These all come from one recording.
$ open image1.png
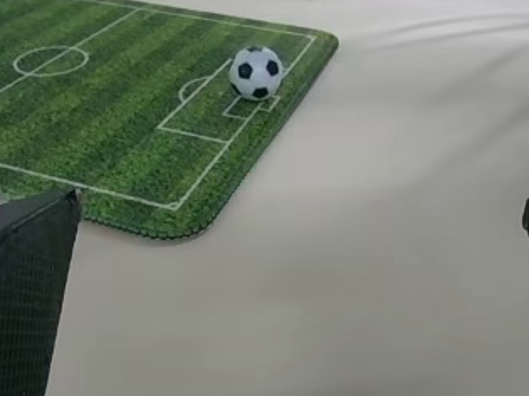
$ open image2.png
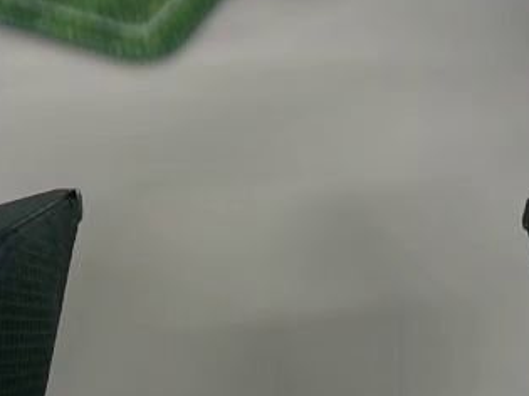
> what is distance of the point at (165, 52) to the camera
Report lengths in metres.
about 0.198 m
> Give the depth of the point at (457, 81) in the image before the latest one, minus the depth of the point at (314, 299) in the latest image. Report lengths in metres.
0.188 m
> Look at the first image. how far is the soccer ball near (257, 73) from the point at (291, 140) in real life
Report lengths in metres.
about 0.038 m
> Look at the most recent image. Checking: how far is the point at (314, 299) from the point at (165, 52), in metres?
about 0.099 m
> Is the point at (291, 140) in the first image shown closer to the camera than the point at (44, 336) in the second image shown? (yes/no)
no
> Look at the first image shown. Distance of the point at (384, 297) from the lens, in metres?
about 0.187 m
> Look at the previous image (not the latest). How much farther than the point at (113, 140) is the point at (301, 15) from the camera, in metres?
about 0.134 m
